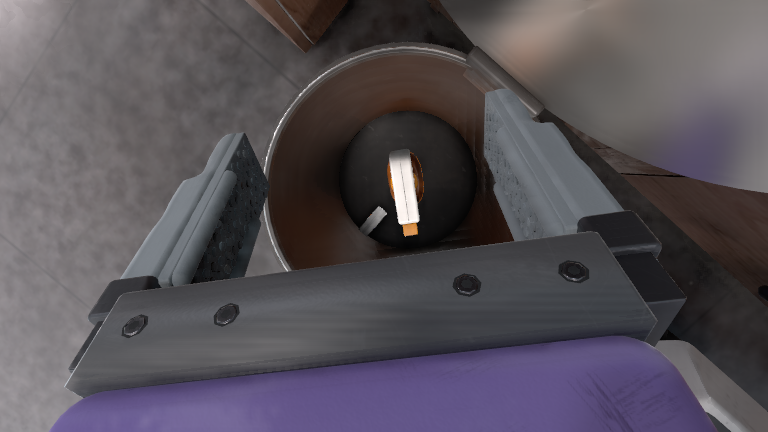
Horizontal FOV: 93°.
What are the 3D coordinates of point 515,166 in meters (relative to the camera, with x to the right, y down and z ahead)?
(0.037, -0.014, 0.103)

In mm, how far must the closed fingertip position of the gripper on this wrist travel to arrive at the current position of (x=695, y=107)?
144

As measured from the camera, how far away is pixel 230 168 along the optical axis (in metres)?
0.129

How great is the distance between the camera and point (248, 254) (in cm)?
12.7

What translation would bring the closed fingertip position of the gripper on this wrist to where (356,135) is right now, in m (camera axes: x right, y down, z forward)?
(-0.040, -0.106, 0.462)

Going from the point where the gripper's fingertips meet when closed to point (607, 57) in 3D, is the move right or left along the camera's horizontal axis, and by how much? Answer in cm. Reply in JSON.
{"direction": "right", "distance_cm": 11.3}

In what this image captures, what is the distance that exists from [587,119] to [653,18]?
111mm

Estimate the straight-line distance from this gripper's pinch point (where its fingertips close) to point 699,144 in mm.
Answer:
164

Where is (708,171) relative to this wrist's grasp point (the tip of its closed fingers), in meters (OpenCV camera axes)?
(0.177, 0.007, 0.041)

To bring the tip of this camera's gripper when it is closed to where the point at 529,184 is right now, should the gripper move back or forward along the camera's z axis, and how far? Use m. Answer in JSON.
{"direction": "back", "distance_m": 0.055}

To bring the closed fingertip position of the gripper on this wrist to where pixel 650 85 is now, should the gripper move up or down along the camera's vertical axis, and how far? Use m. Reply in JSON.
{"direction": "up", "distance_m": 0.030}

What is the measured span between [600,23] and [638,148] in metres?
0.101

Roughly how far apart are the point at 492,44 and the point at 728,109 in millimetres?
143

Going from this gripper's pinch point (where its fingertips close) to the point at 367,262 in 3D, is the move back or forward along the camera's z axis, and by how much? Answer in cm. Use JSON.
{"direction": "back", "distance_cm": 8.1}

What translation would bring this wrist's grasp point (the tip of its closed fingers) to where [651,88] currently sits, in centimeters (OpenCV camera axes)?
(13.1, -2.9, 1.9)

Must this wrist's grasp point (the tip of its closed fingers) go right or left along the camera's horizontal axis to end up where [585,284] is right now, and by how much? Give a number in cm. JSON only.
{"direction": "right", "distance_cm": 3.9}

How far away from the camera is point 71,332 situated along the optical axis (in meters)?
0.736

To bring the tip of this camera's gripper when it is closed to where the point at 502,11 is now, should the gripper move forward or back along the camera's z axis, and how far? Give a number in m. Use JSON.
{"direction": "forward", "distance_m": 0.056}

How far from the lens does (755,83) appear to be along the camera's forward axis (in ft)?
0.418

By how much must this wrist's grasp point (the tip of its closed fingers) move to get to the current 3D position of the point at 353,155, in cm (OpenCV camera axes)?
(-4.5, -7.3, 46.8)
